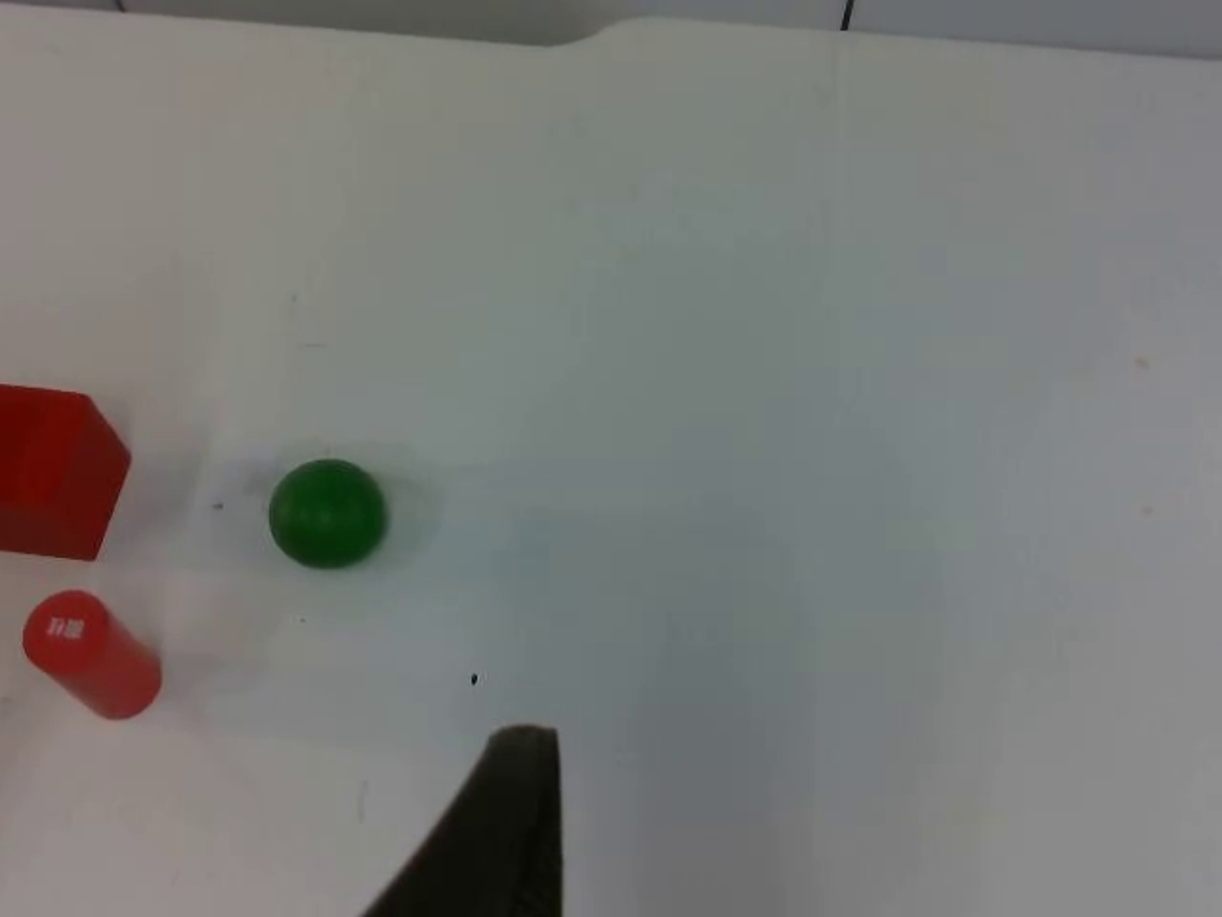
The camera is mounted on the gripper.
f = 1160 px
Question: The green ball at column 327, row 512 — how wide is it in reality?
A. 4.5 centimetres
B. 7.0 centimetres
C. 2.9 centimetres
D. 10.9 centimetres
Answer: A.

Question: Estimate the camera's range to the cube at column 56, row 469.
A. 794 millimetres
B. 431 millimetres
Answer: B.

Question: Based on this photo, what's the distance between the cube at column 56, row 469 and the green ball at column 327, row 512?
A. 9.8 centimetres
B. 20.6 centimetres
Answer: A.

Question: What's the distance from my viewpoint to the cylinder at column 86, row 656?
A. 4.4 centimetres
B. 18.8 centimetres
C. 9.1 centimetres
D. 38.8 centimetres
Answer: D.

